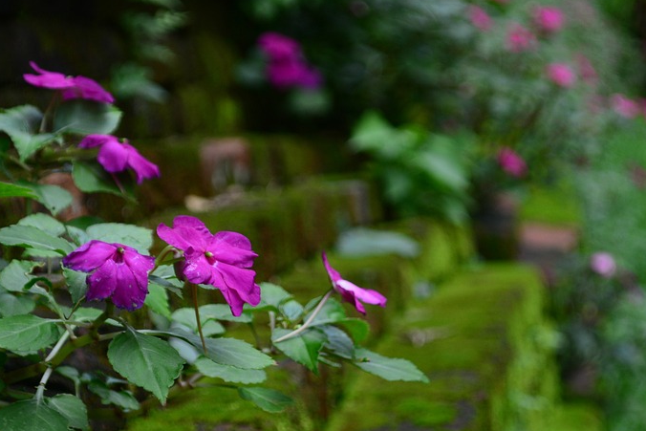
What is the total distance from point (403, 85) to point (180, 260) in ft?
9.56

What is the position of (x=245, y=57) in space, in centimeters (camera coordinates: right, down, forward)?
(-26, -53, 358)

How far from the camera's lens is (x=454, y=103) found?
161 inches

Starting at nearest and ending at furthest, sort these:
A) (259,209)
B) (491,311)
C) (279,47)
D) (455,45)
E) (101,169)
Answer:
(101,169), (259,209), (491,311), (279,47), (455,45)

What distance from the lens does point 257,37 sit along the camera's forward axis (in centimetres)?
363

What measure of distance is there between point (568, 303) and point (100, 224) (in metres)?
3.17

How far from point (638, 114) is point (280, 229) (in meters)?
4.51

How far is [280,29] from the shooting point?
3.70 m

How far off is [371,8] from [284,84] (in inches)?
20.5

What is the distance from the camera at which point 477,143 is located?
449 cm

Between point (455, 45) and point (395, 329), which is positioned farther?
point (455, 45)

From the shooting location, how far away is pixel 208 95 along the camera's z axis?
3201 millimetres

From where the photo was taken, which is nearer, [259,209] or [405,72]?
[259,209]

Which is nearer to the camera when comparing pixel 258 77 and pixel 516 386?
pixel 516 386

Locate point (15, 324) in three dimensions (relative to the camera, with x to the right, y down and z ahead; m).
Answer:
(-0.31, 0.11, 1.05)

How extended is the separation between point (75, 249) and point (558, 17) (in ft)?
14.4

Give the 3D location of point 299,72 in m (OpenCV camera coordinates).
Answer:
(-0.08, -0.46, 3.46)

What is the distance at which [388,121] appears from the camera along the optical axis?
13.0 ft

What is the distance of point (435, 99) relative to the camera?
13.2 ft

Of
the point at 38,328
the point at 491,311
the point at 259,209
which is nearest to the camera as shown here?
the point at 38,328

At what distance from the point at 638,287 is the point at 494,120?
97 centimetres

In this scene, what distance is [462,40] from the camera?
391 cm

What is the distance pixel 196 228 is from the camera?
112cm
